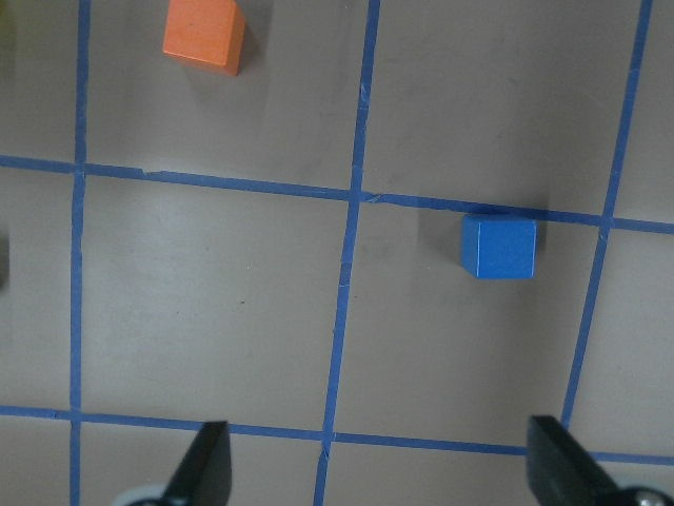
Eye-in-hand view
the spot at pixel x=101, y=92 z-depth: 422 mm
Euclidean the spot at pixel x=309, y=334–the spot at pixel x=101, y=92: 283 mm
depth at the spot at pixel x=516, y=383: 483 mm
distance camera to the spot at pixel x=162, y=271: 451 mm
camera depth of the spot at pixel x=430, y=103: 433 mm
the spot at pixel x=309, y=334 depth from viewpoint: 467 mm
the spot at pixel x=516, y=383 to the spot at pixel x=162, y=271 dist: 356 mm
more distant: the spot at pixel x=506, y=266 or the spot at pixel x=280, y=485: The spot at pixel x=280, y=485
